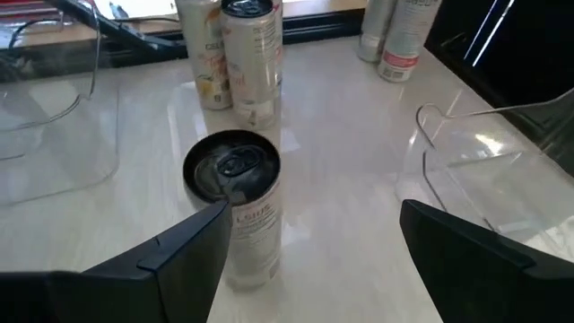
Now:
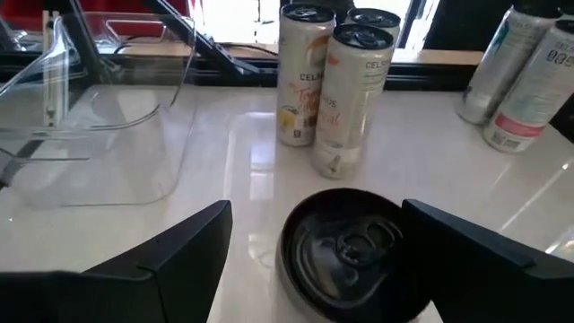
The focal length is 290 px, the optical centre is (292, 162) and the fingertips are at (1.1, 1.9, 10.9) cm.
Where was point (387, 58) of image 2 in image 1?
[271, 21]
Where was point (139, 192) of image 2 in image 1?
[83, 177]
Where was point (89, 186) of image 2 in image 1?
[31, 180]
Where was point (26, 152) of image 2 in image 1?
out of view
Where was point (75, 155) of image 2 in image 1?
[6, 155]
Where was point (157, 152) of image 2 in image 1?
[92, 138]
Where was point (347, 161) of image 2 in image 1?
[263, 114]
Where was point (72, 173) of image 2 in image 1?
[9, 171]
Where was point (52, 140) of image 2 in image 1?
out of view
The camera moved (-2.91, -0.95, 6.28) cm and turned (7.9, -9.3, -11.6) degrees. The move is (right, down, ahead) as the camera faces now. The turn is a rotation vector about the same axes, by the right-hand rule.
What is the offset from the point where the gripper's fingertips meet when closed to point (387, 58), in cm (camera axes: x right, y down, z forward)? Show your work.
Match in image 1: (271, 21)
Lens distortion: small
Corrected for the turn = (271, 21) rotated by (-7.9, 9.3, 11.6) degrees = (341, 70)
Shift in x = 341 - 387 = -46 px
Pixels from centre = 341 - 292 = 49 px
Depth = (focal length * move right - pixels from centre * move ahead) / shift = (290 * (-2.91) - 49 * 6.28) / (-46) = (-843.9 - 307.72) / (-46) = -1151.62 / (-46) = 25.0 cm
Right of the camera = (x - centre x) * depth / focal length = (387 - 292) * 25.0 / 290 = 8.2 cm
Down from the camera = (y - centre y) * depth / focal length = (58 - 162) * 25.0 / 290 = -9.0 cm
From the fingertips = (right, down, depth) - fingertips = (8.2, -9.0, 25.0) - (1.1, 1.9, 10.9) = (7.1, -10.9, 14.1) cm
Is that point where the fingertips would close? no
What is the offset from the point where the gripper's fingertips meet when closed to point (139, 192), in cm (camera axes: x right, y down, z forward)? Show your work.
Match in image 1: (83, 177)
Lens distortion: small, but the point shifts too little to triangulate reliably
Depth: about 28.9 cm
Right of the camera: about -15.4 cm
Down from the camera: about 3.1 cm
From the fingertips = (right, down, depth) - fingertips = (-15.4, 3.1, 28.9) - (1.1, 1.9, 10.9) = (-16.5, 1.2, 18.0) cm
Is that point where the fingertips would close? no
